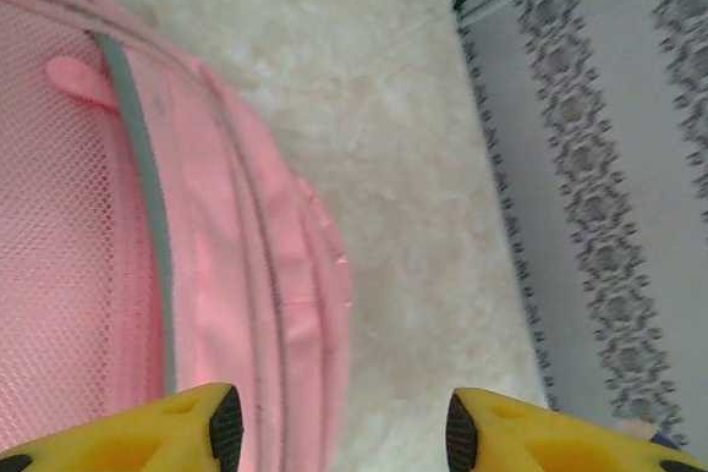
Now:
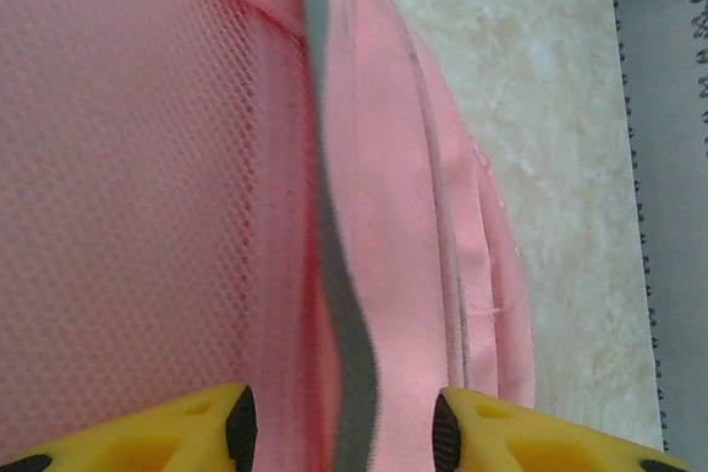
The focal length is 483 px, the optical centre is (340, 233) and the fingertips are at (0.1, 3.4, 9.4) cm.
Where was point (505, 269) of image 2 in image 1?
[322, 268]
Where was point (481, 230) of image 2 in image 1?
[301, 240]
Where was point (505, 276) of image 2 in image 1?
[322, 273]
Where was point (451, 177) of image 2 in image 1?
[275, 206]
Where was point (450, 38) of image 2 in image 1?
[307, 97]
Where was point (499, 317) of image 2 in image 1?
[319, 303]
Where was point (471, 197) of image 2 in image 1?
[292, 218]
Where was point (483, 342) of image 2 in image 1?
[305, 323]
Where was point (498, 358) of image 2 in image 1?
[320, 335]
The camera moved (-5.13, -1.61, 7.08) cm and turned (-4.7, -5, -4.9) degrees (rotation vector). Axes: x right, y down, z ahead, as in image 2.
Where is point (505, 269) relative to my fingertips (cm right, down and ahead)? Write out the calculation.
Same point in image 1: (322, 268)
Lens distortion: small
Corrected for the turn = (322, 268) rotated by (4.7, 5, 4.9) degrees = (363, 228)
Parallax in x = 363 − 505 = -142 px
Pixels from centre = 363 − 340 = 23 px
Depth = (focal length × move right − pixels from centre × move ahead) / parallax = (483 × (-5.13) − 23 × 7.08) / (-142) = (-2477.79 − 162.84) / (-142) = -2640.63 / (-142) = 18.6 cm
Right of the camera = (x − centre x) × depth / focal length = (505 − 340) × 18.6 / 483 = 6.4 cm
Down from the camera = (y − centre y) × depth / focal length = (269 − 233) × 18.6 / 483 = 1.4 cm
Offset = (right, down, depth) − fingertips = (6.4, 1.4, 18.6) − (0.1, 3.4, 9.4) = (6.3, -2.0, 9.2) cm
Between the fingers? no
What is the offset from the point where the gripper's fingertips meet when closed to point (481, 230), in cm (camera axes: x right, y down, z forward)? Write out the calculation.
Same point in image 1: (301, 240)
Lens distortion: small
Corrected for the turn = (301, 240) rotated by (4.7, 5, 4.9) degrees = (344, 199)
Parallax in x = 344 − 481 = -137 px
Pixels from centre = 344 − 340 = 4 px
Depth = (focal length × move right − pixels from centre × move ahead) / parallax = (483 × (-5.13) − 4 × 7.08) / (-137) = (-2477.79 − 28.32) / (-137) = -2506.11 / (-137) = 18.3 cm
Right of the camera = (x − centre x) × depth / focal length = (481 − 340) × 18.3 / 483 = 5.3 cm
Down from the camera = (y − centre y) × depth / focal length = (230 − 233) × 18.3 / 483 = -0.1 cm
Offset = (right, down, depth) − fingertips = (5.3, -0.1, 18.3) − (0.1, 3.4, 9.4) = (5.2, -3.5, 8.9) cm
Between the fingers? no
